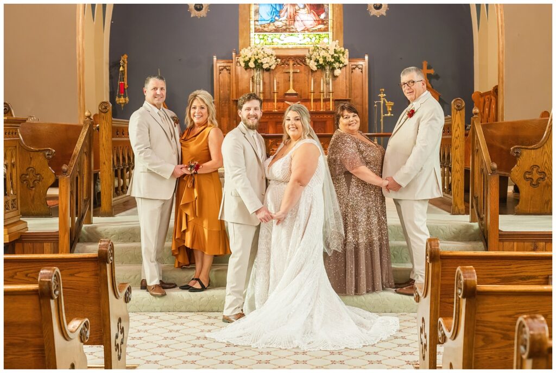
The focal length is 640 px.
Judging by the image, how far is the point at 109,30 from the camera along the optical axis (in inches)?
465

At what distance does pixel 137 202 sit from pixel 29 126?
9.14 ft

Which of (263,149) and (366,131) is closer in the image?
(263,149)

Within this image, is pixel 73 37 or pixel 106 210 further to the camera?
pixel 73 37

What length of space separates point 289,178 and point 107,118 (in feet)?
8.52

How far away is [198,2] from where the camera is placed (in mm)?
11531

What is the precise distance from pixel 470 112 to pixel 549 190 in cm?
604

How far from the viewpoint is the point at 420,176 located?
470 cm

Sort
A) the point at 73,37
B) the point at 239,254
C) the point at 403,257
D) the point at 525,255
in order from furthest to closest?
the point at 73,37 > the point at 403,257 > the point at 239,254 > the point at 525,255

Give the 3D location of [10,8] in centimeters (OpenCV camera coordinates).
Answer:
(-412, -275, 989)

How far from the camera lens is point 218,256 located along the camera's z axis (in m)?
5.50

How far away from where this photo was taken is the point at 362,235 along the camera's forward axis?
471cm

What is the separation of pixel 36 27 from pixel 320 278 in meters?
7.77

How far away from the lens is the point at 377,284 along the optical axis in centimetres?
484

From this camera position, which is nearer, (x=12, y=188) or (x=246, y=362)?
(x=246, y=362)

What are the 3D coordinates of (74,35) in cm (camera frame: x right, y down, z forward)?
(-330, -245, 1041)

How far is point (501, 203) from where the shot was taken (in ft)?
23.3

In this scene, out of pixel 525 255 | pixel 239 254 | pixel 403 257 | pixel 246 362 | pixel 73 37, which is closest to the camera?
pixel 525 255

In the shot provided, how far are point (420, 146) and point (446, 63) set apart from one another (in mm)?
7829

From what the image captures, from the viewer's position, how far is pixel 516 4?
10.1 m

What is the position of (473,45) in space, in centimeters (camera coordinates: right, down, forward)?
(360, -259, 1182)

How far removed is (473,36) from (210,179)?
8.55m

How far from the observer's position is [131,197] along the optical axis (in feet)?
27.1
